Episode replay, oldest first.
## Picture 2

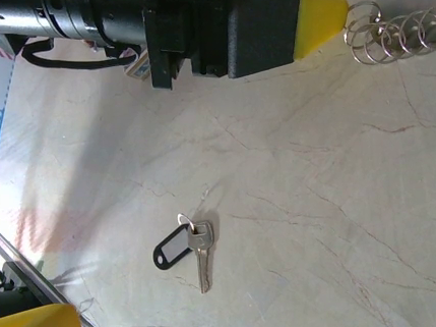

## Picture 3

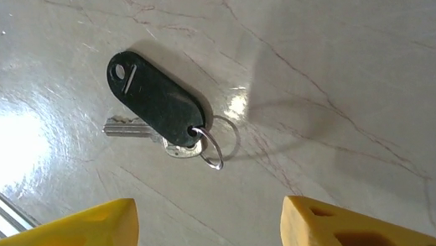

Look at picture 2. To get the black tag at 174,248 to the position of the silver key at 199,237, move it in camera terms 2.3 centimeters right, 1.1 centimeters up and 1.5 centimeters back.
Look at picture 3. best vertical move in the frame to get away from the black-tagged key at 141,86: down
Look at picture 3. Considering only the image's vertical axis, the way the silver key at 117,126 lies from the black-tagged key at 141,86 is down.
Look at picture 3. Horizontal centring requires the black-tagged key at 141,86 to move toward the right.
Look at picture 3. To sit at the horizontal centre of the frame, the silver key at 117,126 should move right.
